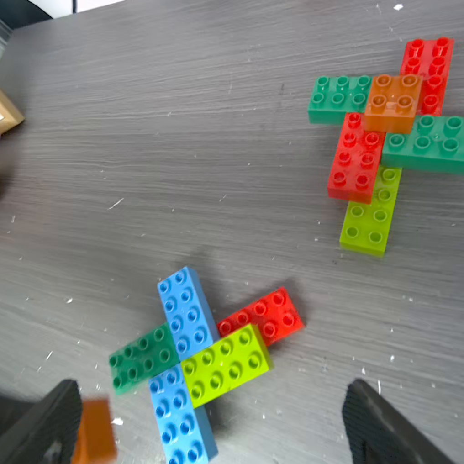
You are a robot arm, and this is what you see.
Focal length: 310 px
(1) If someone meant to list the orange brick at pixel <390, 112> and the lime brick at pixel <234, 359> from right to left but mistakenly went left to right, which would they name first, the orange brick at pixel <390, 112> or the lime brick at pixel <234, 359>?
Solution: the lime brick
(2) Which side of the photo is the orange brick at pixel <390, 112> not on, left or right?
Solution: left
